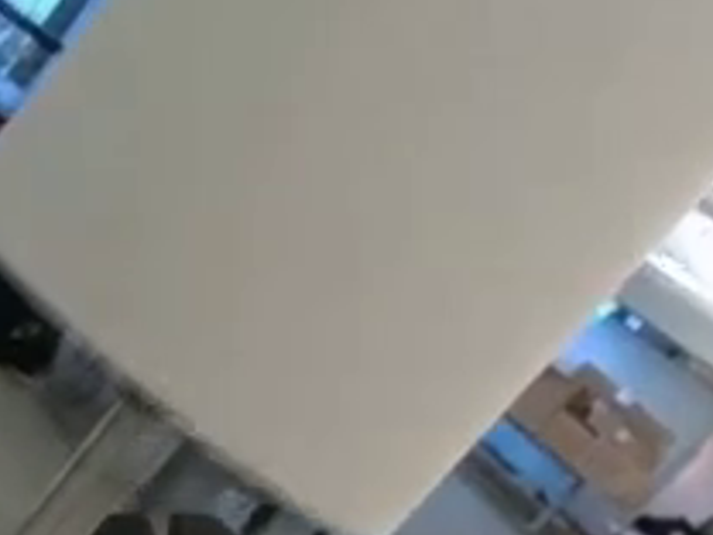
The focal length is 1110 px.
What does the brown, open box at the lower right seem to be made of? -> Cardboard
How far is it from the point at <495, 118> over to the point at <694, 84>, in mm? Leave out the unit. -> 42
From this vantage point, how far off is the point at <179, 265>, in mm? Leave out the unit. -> 254
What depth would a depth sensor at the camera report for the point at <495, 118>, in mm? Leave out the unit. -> 259
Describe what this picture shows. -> A large, plain beige surface fills most of this tilted, blurry view, with bits of a cluttered room visible around its edges.
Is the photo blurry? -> Yes, the photo is blurry.
